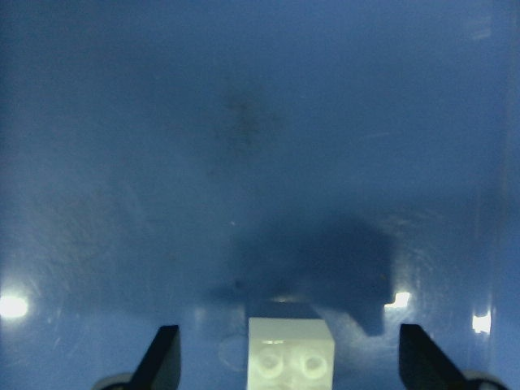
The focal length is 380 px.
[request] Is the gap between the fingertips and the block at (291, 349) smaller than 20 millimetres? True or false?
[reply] True.
